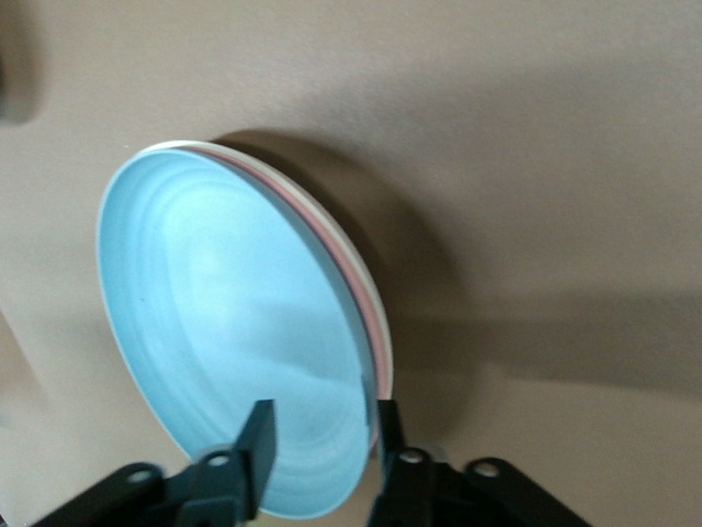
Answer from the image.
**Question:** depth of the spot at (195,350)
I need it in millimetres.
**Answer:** 267

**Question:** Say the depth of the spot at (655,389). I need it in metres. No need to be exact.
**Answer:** 0.17

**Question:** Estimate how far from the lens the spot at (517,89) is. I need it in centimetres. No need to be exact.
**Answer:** 15

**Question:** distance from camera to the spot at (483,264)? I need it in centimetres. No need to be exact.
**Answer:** 18

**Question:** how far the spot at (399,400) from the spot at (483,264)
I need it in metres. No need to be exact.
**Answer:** 0.09

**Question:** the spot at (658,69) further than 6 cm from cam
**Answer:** yes

